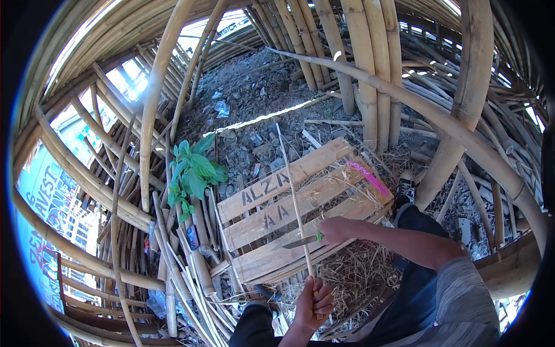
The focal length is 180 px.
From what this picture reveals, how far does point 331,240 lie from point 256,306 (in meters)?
0.501

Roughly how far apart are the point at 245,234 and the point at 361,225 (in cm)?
39.7

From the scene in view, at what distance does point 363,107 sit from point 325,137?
1.735ft

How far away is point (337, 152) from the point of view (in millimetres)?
675

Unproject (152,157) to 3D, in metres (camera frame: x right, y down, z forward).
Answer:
(-1.483, -0.142, 1.593)

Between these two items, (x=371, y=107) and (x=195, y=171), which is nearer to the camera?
(x=371, y=107)

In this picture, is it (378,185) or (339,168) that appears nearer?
(378,185)

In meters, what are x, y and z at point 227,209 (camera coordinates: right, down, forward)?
(-0.224, 0.153, 0.666)

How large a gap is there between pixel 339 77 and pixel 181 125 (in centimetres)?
213.3

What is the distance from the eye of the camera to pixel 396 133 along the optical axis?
939mm

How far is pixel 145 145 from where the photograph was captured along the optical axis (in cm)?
66.2

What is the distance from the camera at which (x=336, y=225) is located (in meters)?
0.417

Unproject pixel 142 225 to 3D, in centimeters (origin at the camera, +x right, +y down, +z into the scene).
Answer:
(-111.1, 42.7, 101.1)

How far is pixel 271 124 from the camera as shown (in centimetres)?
153.6

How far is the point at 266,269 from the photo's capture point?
50.9 cm

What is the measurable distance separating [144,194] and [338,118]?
5.194 feet

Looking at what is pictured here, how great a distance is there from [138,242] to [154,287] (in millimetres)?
539

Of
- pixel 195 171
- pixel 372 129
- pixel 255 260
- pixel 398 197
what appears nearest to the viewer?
pixel 255 260

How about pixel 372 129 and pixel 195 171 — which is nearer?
pixel 372 129

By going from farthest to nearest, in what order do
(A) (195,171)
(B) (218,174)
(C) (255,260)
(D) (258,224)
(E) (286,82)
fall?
(E) (286,82) → (B) (218,174) → (A) (195,171) → (D) (258,224) → (C) (255,260)

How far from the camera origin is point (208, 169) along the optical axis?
1057mm

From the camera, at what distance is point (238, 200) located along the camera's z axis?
0.679 meters

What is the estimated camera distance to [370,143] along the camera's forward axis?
955 mm
